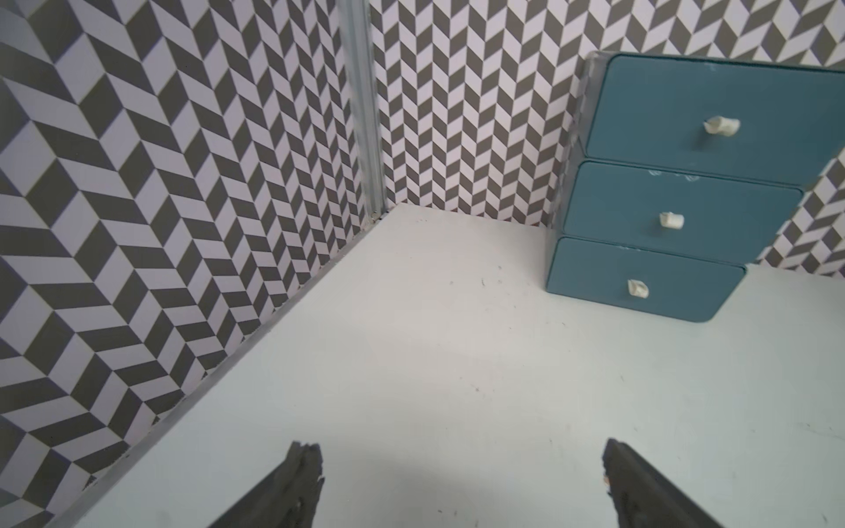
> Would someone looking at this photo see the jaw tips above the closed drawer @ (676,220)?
No
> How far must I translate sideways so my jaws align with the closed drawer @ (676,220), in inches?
Right: 8.6 inches
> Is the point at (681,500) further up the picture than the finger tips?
No
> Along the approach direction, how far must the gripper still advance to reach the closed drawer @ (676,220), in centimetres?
Roughly 20.9 centimetres
